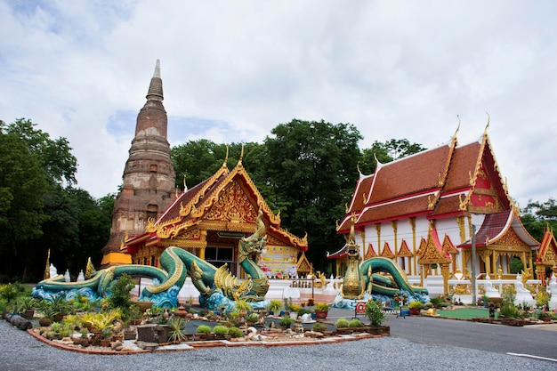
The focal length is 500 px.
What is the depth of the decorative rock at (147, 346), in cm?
702.7
